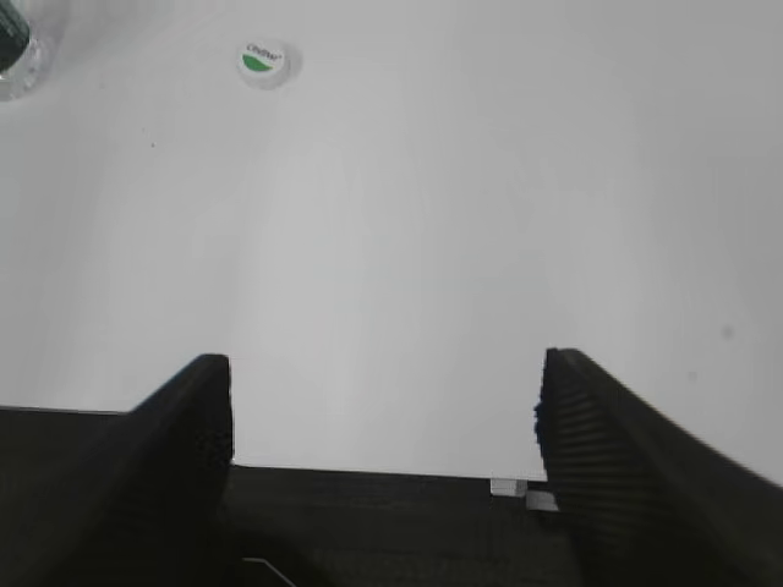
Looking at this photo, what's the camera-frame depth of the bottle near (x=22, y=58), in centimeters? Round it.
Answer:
About 37 centimeters.
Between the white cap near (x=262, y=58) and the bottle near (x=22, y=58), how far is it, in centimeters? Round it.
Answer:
About 14 centimeters.
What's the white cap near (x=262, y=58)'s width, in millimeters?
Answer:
About 33 millimeters.
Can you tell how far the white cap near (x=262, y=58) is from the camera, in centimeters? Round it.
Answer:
About 41 centimeters.
